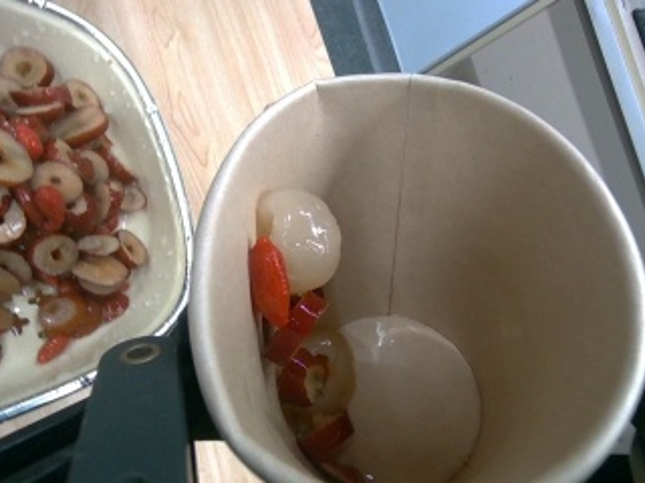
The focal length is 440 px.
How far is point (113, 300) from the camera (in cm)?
16.9
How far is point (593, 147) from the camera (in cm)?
124.2
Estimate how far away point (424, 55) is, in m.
1.514
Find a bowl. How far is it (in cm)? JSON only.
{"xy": [3, 25], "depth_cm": 15.8}
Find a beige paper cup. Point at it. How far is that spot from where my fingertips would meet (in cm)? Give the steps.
Where the fingertips would meet: pixel (390, 266), depth ~ 11.2 cm
Beige paper cup: pixel (490, 254), depth ~ 12.2 cm
Forward = object depth - fingertip depth = 12.2 - 11.2 = 1.0 cm
Right of the fingertips ~ 2.9 cm
Down from the fingertips ~ -0.3 cm
Straight-line distance = sqrt(forward**2 + right**2 + down**2) = sqrt(1.0**2 + 2.9**2 + (-0.3)**2) = 3.1 cm
